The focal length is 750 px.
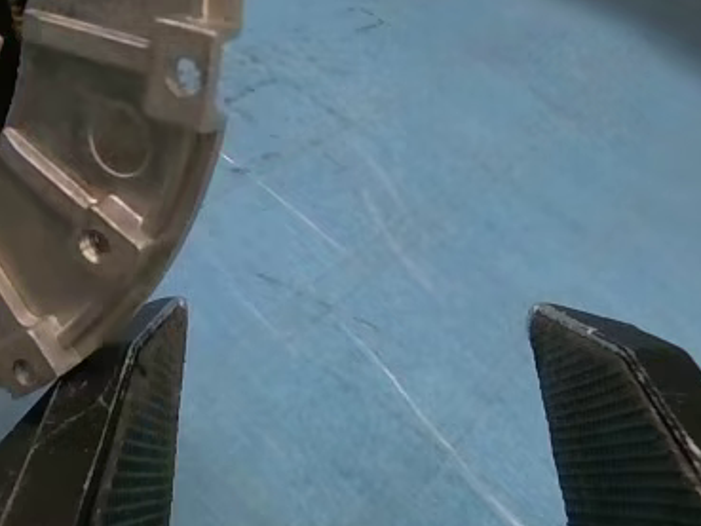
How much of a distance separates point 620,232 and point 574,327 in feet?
0.474

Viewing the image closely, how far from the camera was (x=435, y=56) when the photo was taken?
282 millimetres

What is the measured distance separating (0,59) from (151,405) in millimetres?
42

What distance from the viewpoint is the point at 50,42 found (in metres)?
0.067

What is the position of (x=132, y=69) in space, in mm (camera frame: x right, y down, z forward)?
(-20, -17, 65)

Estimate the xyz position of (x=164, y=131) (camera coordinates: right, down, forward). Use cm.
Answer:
(-1.7, -1.2, 6.6)

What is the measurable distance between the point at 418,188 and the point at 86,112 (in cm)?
15.3

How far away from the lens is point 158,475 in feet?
0.286

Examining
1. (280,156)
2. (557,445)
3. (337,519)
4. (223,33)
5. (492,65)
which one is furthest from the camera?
(492,65)

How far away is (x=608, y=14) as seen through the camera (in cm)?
36.5

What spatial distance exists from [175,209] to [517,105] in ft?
0.727

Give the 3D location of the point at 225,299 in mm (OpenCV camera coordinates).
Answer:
(-28, 8, 163)

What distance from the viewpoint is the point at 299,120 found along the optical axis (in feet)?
0.733

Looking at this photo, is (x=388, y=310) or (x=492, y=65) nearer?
(x=388, y=310)

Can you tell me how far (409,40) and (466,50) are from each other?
24mm

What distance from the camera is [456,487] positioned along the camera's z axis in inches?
5.78

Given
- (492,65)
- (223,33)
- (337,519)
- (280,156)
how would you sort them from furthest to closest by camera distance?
(492,65) → (280,156) → (337,519) → (223,33)

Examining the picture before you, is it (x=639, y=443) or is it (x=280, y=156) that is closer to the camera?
(x=639, y=443)

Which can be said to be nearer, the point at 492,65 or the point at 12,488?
the point at 12,488

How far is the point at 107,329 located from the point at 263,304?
0.094 meters

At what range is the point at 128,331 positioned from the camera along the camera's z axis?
0.086 meters

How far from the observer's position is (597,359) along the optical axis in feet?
0.291

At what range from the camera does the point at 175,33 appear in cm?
6.2
